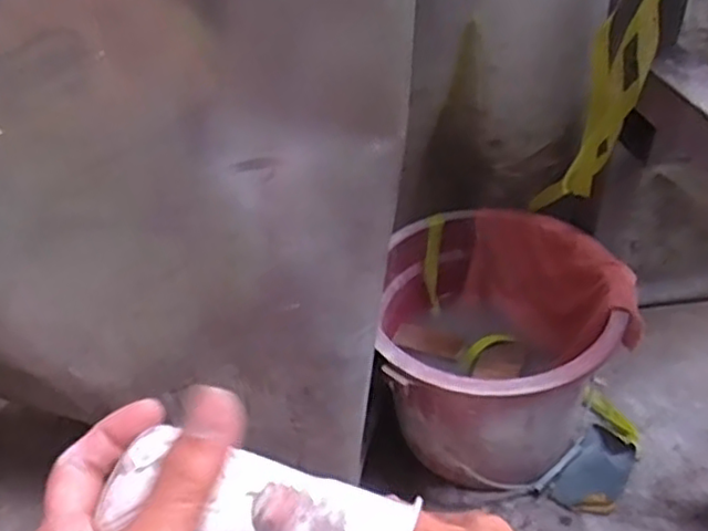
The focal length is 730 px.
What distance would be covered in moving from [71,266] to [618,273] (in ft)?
1.737

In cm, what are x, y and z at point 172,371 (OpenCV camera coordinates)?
(-16.4, 9.5, 65.5)

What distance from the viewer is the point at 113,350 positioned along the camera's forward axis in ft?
2.093

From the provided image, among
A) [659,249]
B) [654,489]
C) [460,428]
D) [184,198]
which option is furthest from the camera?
[659,249]

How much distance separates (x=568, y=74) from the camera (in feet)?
2.490

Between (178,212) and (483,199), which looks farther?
(483,199)

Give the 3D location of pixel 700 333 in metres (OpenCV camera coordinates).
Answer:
(0.464, 0.091, 0.967)

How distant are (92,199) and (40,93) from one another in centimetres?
8.8

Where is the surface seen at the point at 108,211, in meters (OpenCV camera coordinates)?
(-0.196, -0.043, 0.583)

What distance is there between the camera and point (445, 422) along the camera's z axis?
2.453 ft

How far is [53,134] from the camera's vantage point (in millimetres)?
552

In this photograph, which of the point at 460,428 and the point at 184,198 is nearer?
the point at 184,198

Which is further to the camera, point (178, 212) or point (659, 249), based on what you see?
point (659, 249)

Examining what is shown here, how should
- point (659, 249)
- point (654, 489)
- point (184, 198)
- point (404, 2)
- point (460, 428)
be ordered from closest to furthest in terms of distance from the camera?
point (404, 2)
point (184, 198)
point (460, 428)
point (654, 489)
point (659, 249)

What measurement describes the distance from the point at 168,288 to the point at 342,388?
0.609 feet

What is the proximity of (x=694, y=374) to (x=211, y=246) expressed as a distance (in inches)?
25.62

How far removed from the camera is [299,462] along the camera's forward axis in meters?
0.694

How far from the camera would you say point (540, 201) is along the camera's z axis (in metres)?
0.819

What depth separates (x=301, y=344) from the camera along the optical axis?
25.97 inches

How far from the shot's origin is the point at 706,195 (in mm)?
879

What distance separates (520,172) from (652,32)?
0.710ft

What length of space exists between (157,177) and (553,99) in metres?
0.431

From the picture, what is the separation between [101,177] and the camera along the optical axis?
572mm
